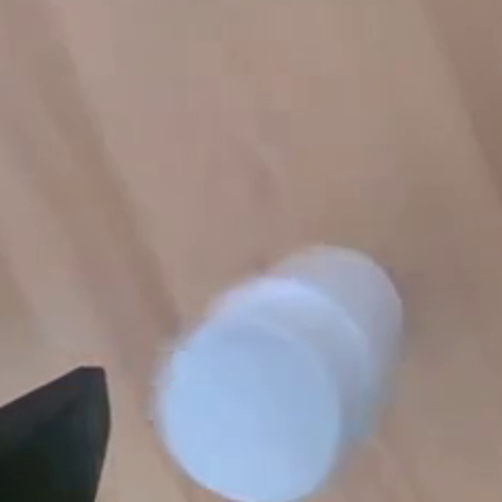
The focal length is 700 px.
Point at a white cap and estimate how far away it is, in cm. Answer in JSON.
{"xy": [274, 375], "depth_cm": 12.4}
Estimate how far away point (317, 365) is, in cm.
12.5
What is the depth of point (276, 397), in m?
0.12
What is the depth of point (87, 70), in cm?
19.7
